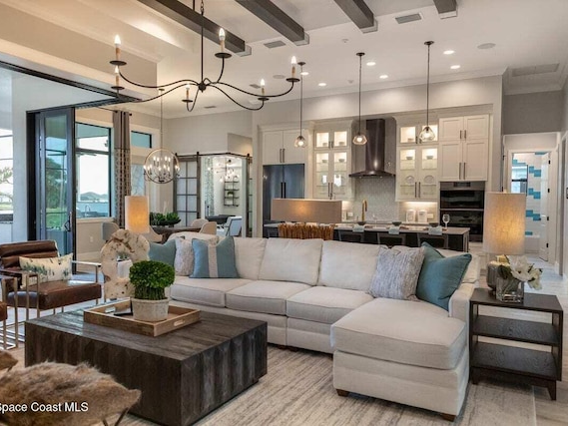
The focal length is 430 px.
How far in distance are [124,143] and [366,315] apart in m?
7.43

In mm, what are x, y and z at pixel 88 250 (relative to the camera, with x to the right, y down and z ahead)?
(-3911, 758, 8531)

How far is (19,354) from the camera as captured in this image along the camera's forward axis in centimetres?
351

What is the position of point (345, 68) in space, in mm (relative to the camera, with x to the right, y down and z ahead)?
(972, -2281, 6837)

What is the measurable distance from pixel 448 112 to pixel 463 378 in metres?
5.67

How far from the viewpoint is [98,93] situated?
5.90m

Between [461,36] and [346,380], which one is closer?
[346,380]

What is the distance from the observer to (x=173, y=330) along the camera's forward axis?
2.78 m

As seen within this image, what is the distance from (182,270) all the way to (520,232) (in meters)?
3.05

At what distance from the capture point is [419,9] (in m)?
4.63

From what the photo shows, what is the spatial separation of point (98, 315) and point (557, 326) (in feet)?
10.1

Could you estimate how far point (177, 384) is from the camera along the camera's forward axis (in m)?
2.33

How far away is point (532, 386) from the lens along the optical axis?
305 centimetres

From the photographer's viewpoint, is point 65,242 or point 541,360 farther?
point 65,242

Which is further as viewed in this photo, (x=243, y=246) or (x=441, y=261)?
(x=243, y=246)

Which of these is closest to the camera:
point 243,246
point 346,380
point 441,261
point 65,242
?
point 346,380

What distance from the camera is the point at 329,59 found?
20.9 feet

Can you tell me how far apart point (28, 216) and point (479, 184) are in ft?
24.4

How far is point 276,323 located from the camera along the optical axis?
3.66 metres

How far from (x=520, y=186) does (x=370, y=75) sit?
5.02m

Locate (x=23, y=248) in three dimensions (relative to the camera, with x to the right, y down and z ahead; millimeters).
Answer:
(-2618, 361, 4271)

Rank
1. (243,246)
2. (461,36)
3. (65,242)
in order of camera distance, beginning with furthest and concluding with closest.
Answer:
(65,242)
(461,36)
(243,246)

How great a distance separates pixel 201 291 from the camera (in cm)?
395
